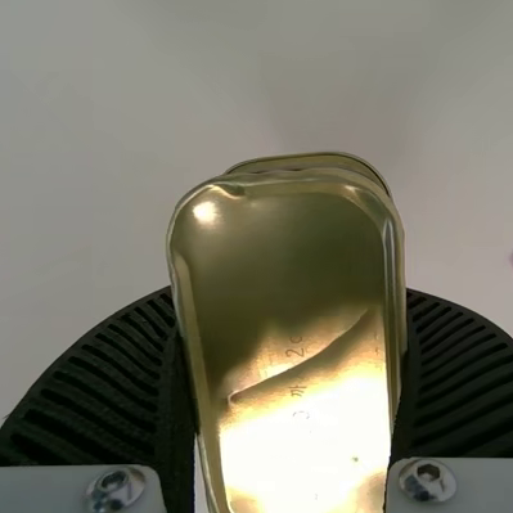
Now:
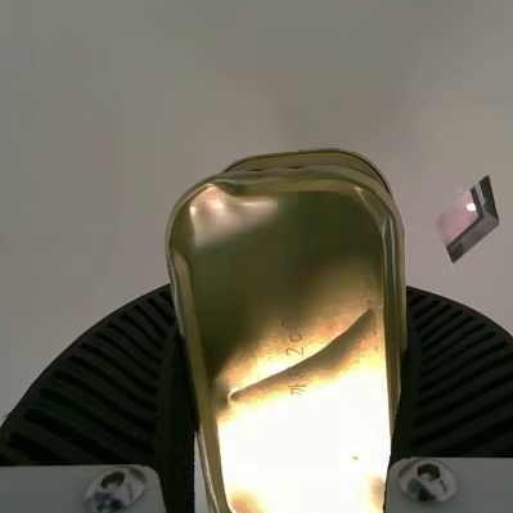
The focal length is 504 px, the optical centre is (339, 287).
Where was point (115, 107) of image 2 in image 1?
hidden
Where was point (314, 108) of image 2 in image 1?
[382, 165]
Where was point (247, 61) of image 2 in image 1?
[321, 132]
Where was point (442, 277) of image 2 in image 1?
out of view
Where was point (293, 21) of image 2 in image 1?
[359, 93]
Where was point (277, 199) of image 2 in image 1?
moved
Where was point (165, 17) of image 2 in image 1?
[251, 106]
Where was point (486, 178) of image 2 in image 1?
out of view
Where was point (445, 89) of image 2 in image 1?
[504, 133]
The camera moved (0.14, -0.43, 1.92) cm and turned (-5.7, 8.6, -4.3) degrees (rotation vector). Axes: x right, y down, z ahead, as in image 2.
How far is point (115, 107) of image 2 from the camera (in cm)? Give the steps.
Match in image 1: hidden, so can't triangulate
Estimated depth ≈ 20.4 cm
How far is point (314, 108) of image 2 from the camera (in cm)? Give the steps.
Match in image 1: (382, 165)
Lens distortion: small
Corrected for the turn = (382, 165) rotated by (5.7, -8.6, 4.3) degrees = (318, 112)
Parallax in x = 318 − 314 = 4 px, too small to triangulate
Estimated depth ≈ 25.4 cm
